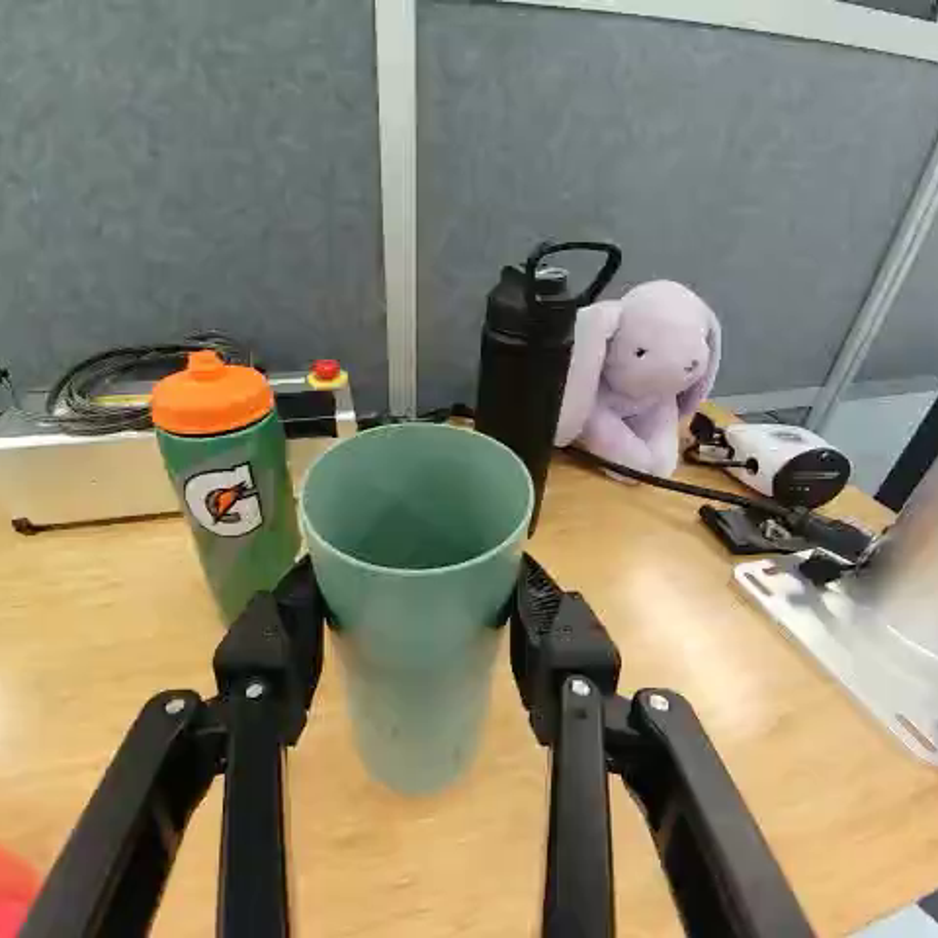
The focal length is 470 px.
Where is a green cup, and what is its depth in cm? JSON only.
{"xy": [413, 509], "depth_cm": 20.0}
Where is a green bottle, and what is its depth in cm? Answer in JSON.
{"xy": [213, 411], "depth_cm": 25.7}
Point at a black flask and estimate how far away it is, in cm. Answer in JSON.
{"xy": [530, 311], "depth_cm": 32.6}
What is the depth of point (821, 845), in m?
0.257
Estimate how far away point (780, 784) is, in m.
0.284
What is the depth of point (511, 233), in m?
0.611
